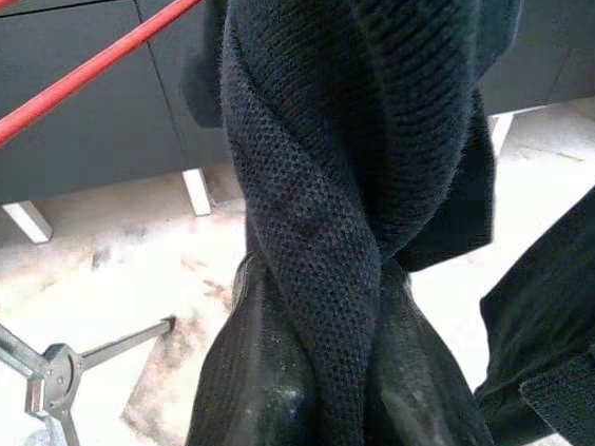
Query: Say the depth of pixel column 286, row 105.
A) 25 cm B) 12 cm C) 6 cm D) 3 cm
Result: C
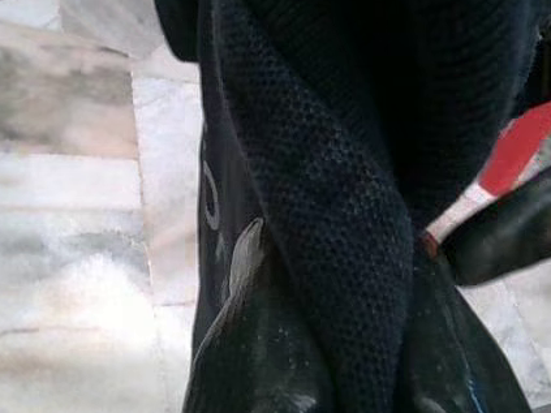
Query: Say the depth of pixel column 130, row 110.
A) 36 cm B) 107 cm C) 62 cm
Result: B
